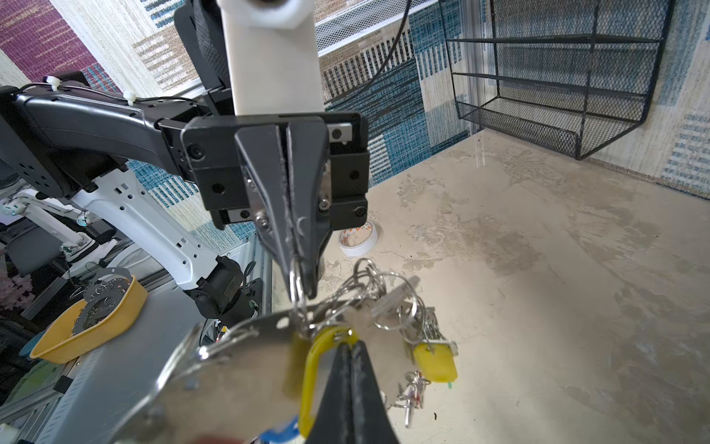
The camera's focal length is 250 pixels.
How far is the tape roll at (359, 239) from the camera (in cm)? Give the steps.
Actual size ≈ 8.7 cm
Edges: (340, 248), (377, 233)
Size in pixels = √((377 - 340)² + (248 - 233)²) = 40 px
Depth = focal length · actual size / size in pixels = 250 · 8.7 / 40 = 54.4 cm
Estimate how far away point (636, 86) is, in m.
0.398
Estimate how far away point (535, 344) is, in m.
0.312
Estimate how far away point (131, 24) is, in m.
0.505
